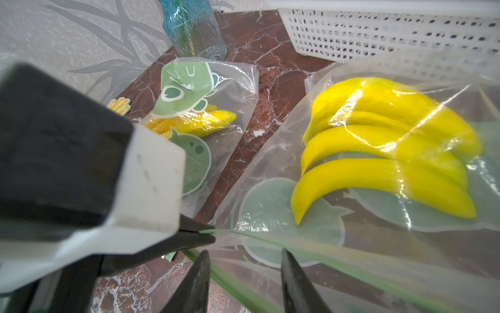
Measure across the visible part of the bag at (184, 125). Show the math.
Real size ~ 17.0 cm
Edges: (151, 112), (235, 146)
Size in pixels = sqrt((235 - 151)**2 + (146 - 112)**2) = 91 px
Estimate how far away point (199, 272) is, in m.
0.077
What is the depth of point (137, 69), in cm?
63.3
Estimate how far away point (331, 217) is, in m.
0.191
